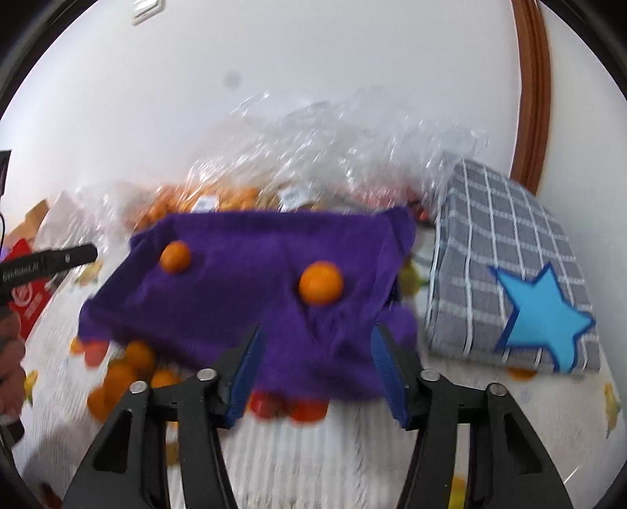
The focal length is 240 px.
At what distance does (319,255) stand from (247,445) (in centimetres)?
20.9

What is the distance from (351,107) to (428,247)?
0.198 m

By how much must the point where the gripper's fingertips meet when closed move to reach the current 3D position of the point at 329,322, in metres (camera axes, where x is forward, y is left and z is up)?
(0.073, -0.009, -0.011)

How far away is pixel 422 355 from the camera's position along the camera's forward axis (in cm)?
17.9

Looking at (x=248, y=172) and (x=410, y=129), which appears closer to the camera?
(x=410, y=129)

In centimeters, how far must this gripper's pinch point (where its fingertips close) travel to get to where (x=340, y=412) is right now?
7.3

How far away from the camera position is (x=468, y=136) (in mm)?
272

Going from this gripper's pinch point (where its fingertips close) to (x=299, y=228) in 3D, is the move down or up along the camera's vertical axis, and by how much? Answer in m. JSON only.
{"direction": "up", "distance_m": 0.086}

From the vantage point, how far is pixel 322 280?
21.2 centimetres

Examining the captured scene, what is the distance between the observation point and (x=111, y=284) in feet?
0.712

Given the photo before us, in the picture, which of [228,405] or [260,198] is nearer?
[228,405]

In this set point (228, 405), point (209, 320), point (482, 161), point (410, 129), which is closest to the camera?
point (228, 405)

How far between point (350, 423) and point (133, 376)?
177 mm

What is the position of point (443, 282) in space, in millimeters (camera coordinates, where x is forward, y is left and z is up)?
(213, -123, -15)

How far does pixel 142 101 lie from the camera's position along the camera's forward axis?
328 mm

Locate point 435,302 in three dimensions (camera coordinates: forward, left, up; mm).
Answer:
(198, -106, -32)

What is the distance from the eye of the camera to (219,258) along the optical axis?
0.287 metres

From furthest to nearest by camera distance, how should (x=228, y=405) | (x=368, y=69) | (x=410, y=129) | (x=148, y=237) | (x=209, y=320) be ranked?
(x=368, y=69)
(x=148, y=237)
(x=410, y=129)
(x=209, y=320)
(x=228, y=405)

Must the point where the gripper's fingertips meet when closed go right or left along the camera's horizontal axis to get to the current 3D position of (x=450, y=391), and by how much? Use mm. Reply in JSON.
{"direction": "right", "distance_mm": 44}

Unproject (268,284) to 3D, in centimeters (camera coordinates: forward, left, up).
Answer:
(24.7, 5.1, -1.8)

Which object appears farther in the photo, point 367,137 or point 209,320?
point 367,137

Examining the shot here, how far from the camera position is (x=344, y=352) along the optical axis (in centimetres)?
18.0

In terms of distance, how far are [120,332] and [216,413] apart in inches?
7.91

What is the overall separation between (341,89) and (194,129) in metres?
0.296

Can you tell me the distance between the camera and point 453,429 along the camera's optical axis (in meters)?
0.049

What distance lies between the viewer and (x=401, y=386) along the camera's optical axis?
7.3cm

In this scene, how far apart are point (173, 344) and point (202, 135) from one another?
417 mm
